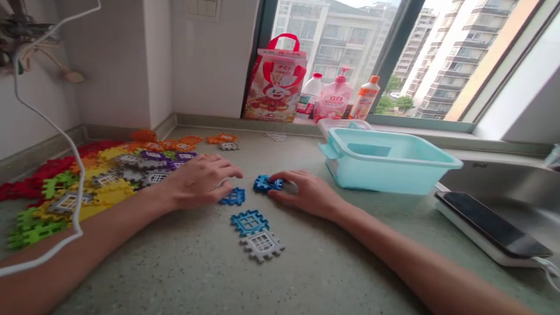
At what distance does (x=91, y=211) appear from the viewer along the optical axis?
0.358m

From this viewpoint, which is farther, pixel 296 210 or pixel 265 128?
pixel 265 128

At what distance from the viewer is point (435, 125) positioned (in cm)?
104.8

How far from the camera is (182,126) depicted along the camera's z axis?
708mm

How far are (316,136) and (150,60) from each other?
0.560 metres

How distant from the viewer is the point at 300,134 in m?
0.805

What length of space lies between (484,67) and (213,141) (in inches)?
44.62

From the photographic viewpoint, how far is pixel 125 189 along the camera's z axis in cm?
41.2

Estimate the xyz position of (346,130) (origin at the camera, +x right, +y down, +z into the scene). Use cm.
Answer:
(16.4, -9.2, 60.6)

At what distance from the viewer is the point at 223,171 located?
42.3cm

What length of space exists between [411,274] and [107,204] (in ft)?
1.453

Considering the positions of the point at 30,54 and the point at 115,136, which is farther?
the point at 115,136

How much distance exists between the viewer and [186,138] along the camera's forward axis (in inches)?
25.64

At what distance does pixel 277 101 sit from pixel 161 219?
0.513m

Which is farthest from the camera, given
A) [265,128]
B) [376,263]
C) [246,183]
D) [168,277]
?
[265,128]

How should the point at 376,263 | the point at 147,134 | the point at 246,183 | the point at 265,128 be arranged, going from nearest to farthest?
the point at 376,263
the point at 246,183
the point at 147,134
the point at 265,128

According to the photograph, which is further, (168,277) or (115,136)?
(115,136)

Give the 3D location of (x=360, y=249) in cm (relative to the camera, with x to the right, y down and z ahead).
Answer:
(11.7, 17.4, 41.1)

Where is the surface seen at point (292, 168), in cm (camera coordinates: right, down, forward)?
(2.8, 2.9, 60.5)

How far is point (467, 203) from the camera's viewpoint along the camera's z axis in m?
0.503

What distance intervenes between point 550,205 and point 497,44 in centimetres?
74.2

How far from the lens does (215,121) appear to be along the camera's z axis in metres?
0.778

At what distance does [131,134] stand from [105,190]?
0.246 m
